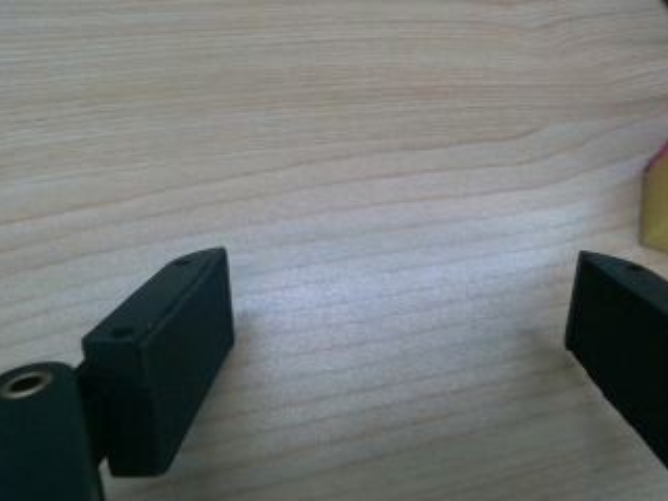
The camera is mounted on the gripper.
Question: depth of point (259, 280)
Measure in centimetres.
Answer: 11.3 centimetres

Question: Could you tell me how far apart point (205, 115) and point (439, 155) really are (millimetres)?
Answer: 72 millimetres

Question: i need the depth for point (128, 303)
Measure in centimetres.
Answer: 7.0 centimetres

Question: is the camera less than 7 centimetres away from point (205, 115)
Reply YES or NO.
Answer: NO

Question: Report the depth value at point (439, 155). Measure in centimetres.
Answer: 13.3 centimetres

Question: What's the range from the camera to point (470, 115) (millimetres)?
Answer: 141 millimetres

